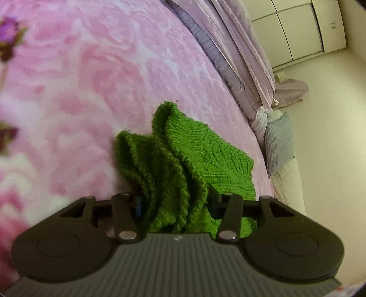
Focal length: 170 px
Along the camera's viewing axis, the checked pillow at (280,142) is 1075 millimeters out.
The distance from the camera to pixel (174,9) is 471 millimeters.
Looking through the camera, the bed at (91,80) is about 131 millimeters away.
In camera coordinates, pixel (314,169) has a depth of 1197 millimeters.
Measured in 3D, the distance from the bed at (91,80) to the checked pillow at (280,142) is 1241 millimeters.
